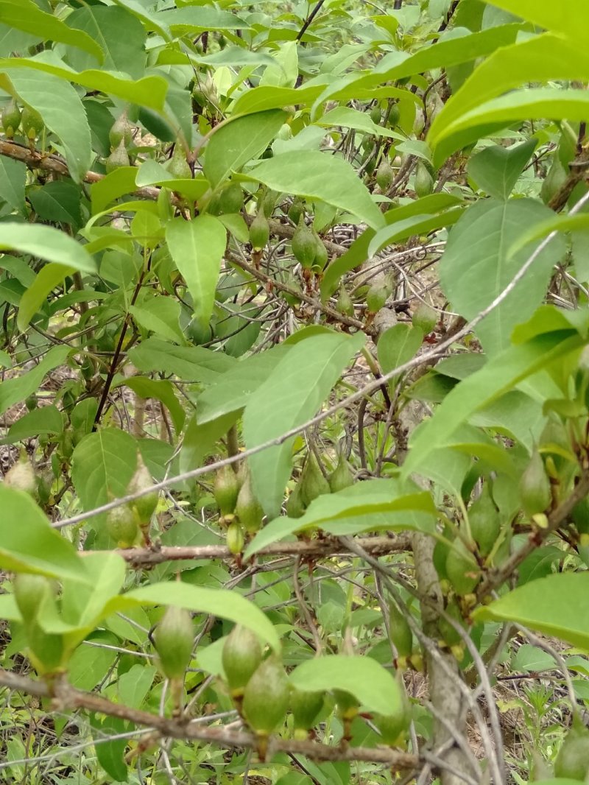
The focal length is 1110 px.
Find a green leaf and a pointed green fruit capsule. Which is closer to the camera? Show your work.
Green leaf: at (355, 512), depth ≈ 25.7 cm
Pointed green fruit capsule: at (484, 521), depth ≈ 29.7 cm
Depths: 25.7 < 29.7
Answer: green leaf
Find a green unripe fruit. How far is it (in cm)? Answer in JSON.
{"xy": [266, 697], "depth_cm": 25.3}
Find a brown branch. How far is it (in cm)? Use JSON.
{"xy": [270, 549], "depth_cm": 31.3}
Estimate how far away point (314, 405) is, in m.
0.30
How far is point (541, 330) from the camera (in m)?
0.25
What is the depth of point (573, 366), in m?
0.27
